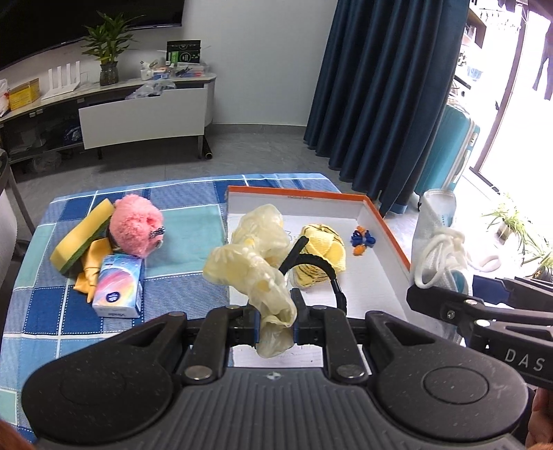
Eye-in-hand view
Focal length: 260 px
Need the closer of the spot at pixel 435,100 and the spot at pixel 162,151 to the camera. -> Closer: the spot at pixel 435,100
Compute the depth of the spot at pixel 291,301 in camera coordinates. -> Approximately 11.1 centimeters.
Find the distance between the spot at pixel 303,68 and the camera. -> The spot at pixel 303,68 sits about 143.1 centimeters away.
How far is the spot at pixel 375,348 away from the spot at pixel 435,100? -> About 106.5 centimeters apart.
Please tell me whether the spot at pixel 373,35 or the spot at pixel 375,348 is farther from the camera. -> Looks like the spot at pixel 373,35.
